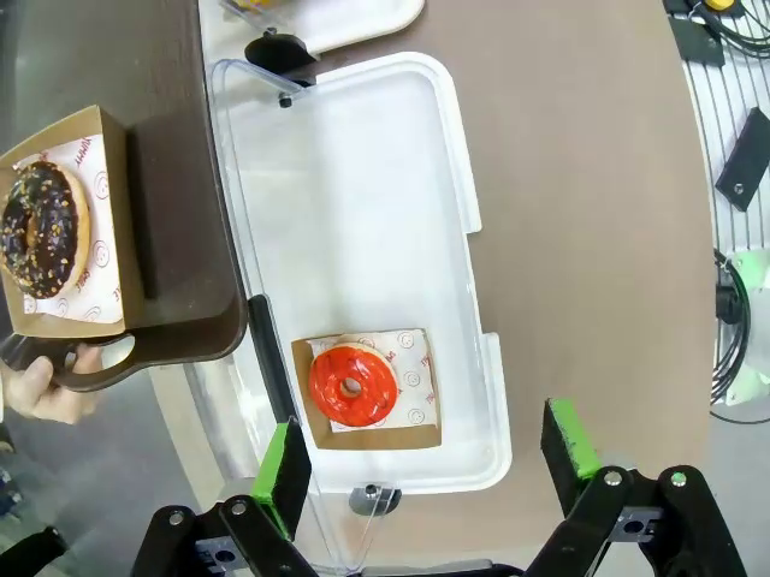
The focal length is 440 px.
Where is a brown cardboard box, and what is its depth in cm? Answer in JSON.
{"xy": [426, 435], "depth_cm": 43.4}
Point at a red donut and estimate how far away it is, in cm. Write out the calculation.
Location: (354, 361)
Opposite edges: (309, 384), (396, 384)
Apparent span = 396 - 309 = 87 px
True span ≈ 8.6 cm
Depth = focal length × true span / apparent span = 440 × 8.6 / 87 = 43.5 cm
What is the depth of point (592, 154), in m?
0.390
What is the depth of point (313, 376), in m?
0.428
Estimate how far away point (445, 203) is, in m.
0.398
